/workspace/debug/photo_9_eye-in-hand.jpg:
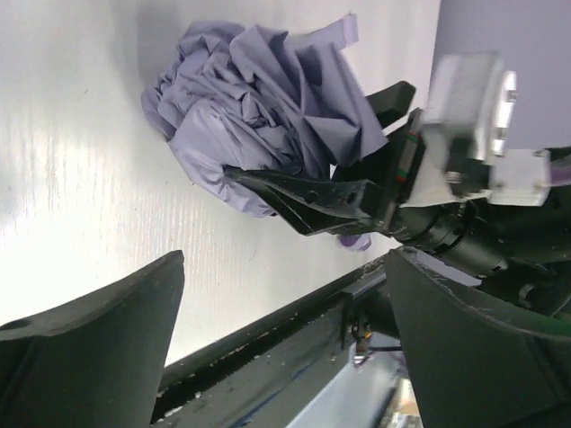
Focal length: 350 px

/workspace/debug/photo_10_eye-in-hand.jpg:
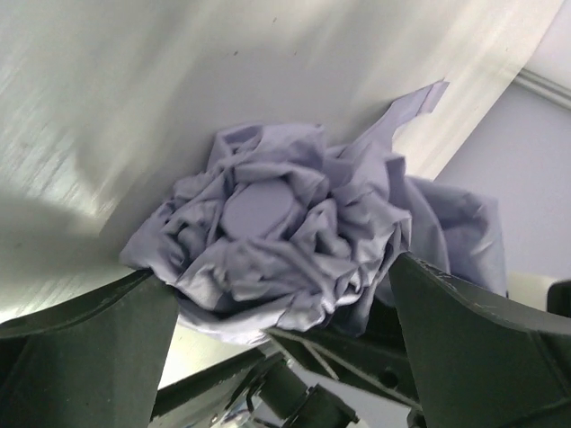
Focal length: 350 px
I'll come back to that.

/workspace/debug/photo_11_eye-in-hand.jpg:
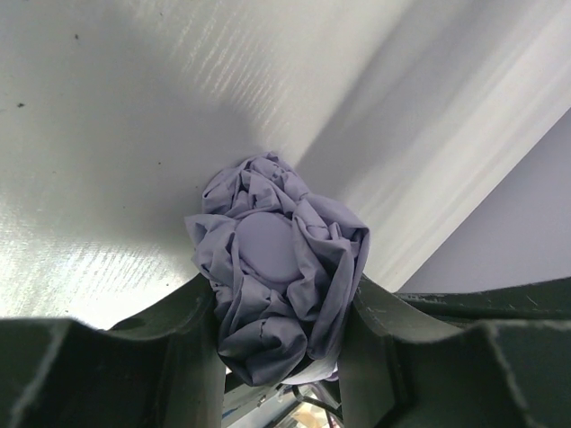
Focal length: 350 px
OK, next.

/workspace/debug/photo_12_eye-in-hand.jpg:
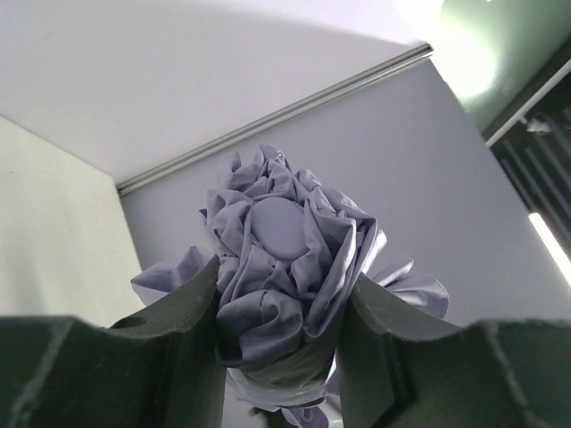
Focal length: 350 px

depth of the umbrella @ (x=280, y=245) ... 4.1 inches
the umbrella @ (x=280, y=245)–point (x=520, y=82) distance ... 101.0 inches
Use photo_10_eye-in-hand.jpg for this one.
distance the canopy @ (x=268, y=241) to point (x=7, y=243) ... 2.8 inches
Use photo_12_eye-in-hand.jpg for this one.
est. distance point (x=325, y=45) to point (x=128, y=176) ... 24.0 inches
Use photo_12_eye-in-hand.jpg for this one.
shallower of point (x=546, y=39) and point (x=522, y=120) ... point (x=546, y=39)
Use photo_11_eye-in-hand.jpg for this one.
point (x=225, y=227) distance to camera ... 4.2 inches
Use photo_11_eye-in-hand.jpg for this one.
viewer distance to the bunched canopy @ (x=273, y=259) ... 4.0 inches
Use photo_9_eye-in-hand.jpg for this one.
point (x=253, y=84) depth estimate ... 7.8 inches
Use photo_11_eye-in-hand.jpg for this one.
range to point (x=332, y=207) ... 4.4 inches
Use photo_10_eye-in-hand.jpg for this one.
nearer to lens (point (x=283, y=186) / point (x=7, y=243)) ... point (x=7, y=243)
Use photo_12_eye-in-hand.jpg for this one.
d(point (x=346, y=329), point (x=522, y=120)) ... 100.5 inches
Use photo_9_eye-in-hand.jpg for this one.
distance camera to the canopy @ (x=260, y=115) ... 8.2 inches
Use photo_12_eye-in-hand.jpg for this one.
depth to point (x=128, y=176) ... 37.1 inches
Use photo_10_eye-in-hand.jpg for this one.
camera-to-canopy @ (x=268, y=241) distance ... 4.6 inches
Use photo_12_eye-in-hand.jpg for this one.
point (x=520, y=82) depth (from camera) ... 82.0 inches
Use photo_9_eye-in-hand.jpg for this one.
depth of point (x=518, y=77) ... 28.0 inches
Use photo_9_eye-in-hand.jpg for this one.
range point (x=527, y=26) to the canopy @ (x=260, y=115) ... 30.6 inches
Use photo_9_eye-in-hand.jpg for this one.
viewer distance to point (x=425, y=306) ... 4.2 inches
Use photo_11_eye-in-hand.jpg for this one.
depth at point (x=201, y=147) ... 4.2 inches
